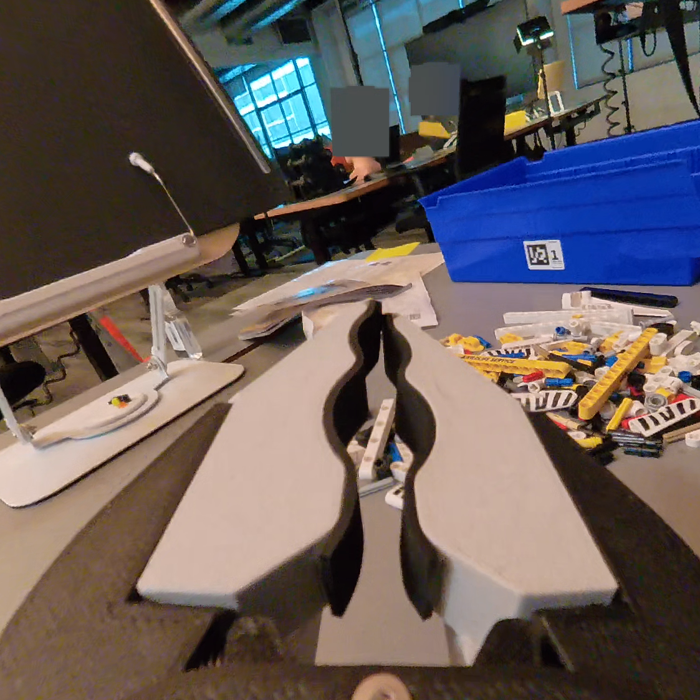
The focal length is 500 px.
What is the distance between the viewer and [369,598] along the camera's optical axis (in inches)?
8.40

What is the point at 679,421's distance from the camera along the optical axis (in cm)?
24.3

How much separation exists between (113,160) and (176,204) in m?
0.06

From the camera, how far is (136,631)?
62mm

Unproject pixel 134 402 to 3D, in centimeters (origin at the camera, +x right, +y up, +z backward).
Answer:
(-20.4, -5.3, -50.6)

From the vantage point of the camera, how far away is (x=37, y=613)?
65 millimetres

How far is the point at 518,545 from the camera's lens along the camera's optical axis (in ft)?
0.22

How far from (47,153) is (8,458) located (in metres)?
0.28

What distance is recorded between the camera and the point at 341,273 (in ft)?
2.66

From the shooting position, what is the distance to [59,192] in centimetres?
42.1

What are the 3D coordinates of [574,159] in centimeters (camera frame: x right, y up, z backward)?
(28.4, 23.5, -60.9)

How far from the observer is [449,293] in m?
0.57

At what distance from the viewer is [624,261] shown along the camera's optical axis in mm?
419

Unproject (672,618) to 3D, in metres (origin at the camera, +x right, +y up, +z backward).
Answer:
(0.040, -0.033, -0.058)
